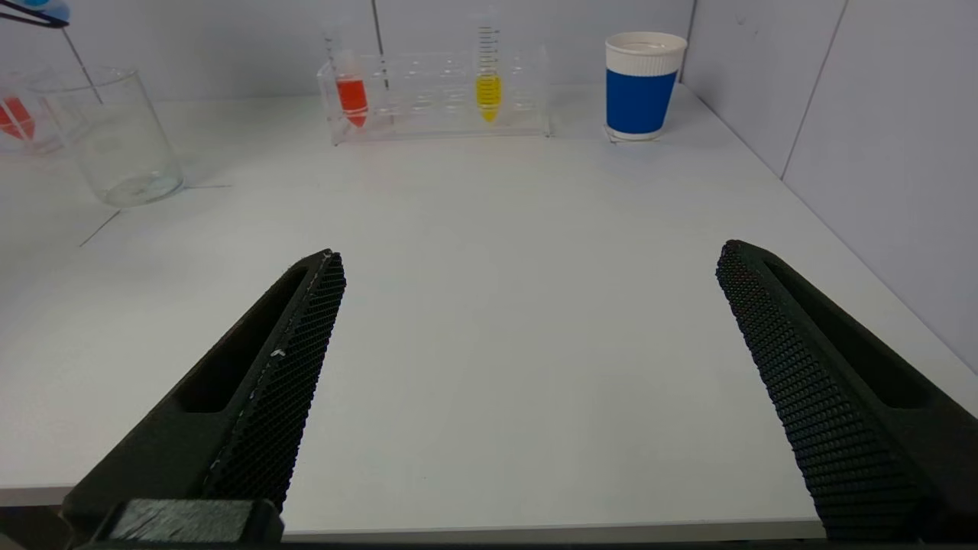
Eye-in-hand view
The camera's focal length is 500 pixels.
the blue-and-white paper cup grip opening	6.3cm
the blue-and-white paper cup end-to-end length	10.7cm
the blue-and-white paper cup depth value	45.4cm
